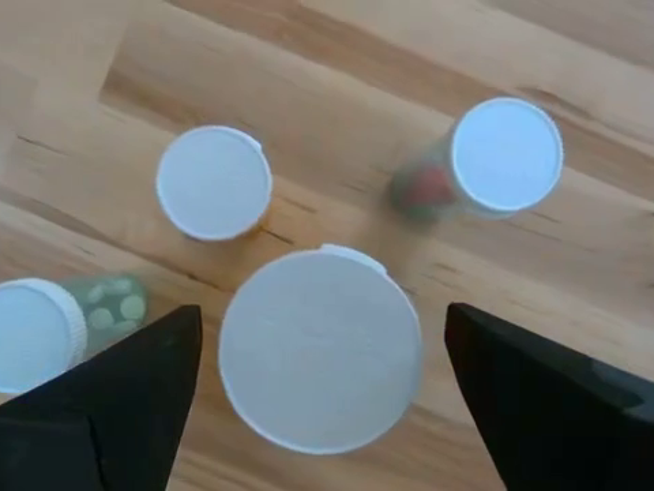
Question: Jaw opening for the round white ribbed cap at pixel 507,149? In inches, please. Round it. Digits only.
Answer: 1

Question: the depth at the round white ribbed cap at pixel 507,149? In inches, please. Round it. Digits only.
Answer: 4

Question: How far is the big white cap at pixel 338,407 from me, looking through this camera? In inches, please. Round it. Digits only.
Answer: 3

